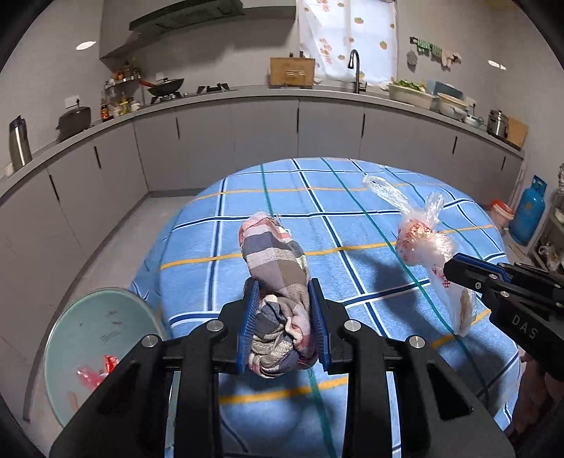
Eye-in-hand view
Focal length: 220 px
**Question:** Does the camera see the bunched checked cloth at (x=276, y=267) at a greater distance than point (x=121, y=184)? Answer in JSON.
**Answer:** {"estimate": false}

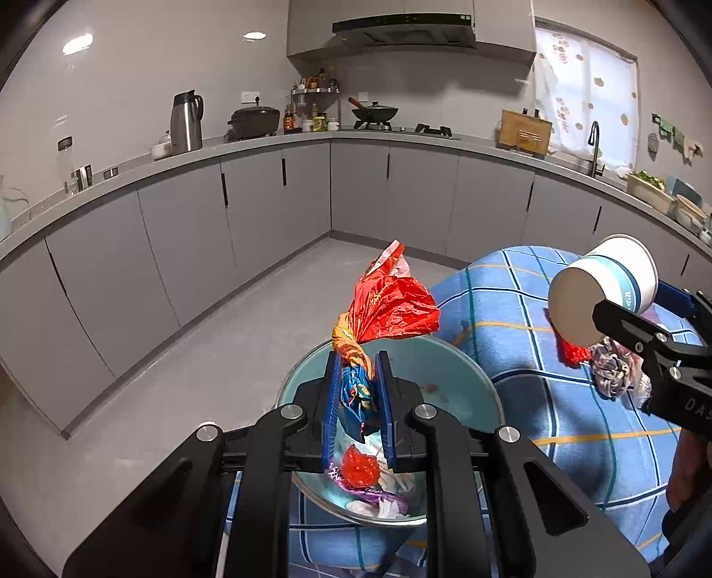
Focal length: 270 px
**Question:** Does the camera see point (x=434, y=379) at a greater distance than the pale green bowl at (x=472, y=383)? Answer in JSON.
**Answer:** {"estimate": true}

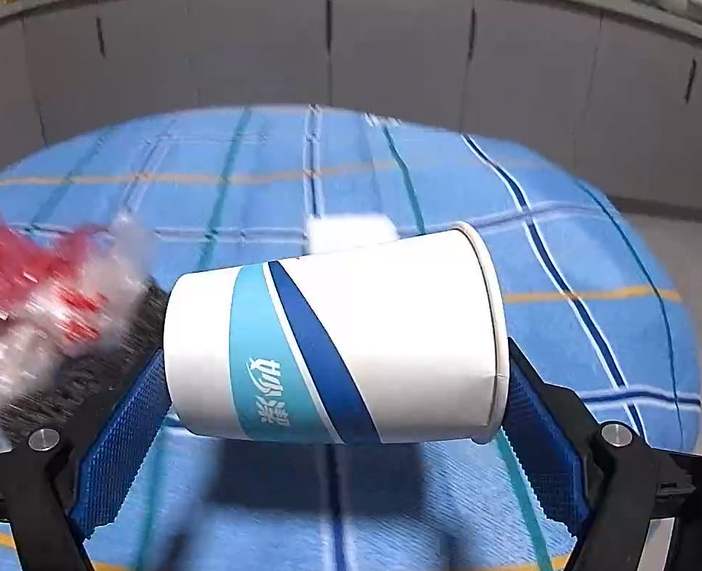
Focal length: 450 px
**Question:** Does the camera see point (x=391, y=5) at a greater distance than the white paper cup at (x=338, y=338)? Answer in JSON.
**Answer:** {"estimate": true}

